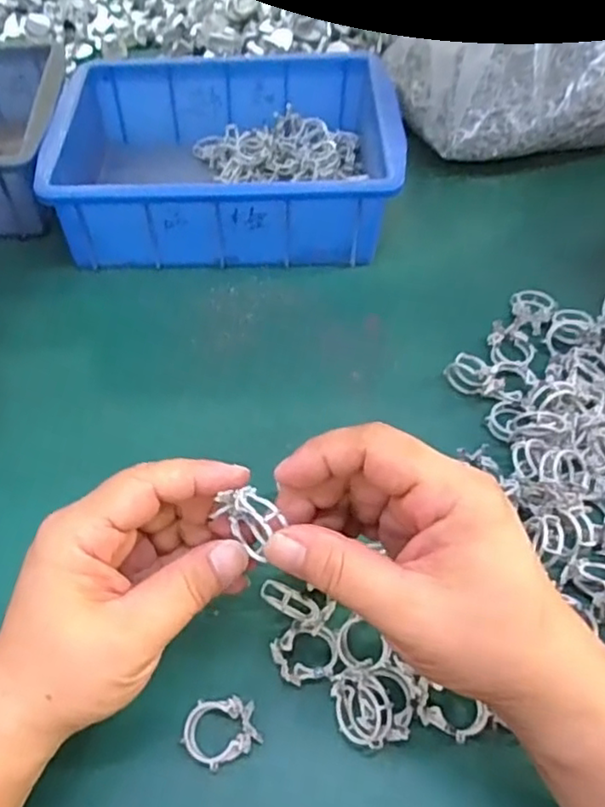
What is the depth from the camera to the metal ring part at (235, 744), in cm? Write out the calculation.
Edge pixels: (180, 739), (262, 739)
Actual size across the line of sight ≈ 3.6 cm
Size in pixels = 262 − 180 = 82 px
Focal length ≈ 630 px
Depth = focal length × actual size / size in pixels = 630 × 3.6 / 82 = 27.7 cm
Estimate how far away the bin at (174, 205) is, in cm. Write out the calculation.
Edge pixels: (35, 165), (407, 161)
Actual size across the line of sight ≈ 28.1 cm
Size in pixels = √((407 − 35)² + (165 − 161)²) = 372 px
Depth = focal length × actual size / size in pixels = 630 × 28.1 / 372 = 47.6 cm
